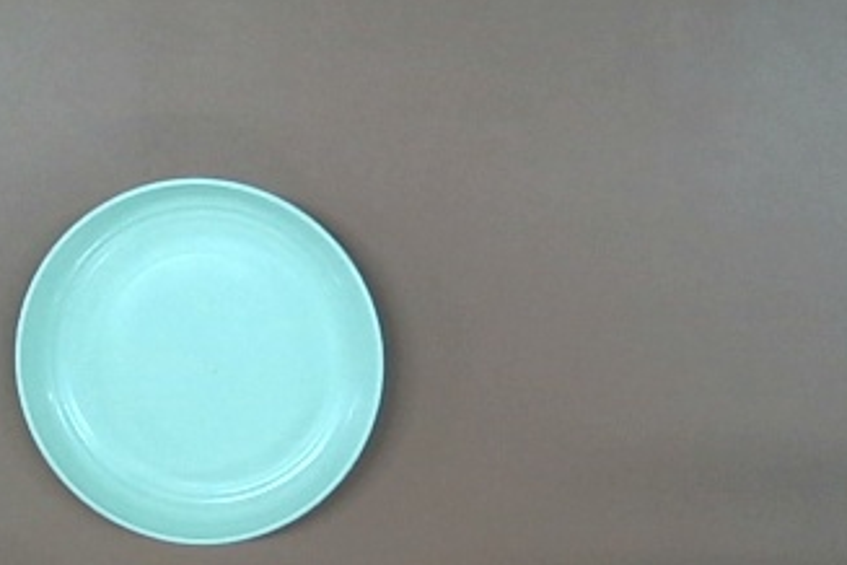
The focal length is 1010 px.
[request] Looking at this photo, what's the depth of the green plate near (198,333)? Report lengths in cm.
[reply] Approx. 55.6 cm.
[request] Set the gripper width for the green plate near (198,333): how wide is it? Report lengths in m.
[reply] Approx. 0.198 m.
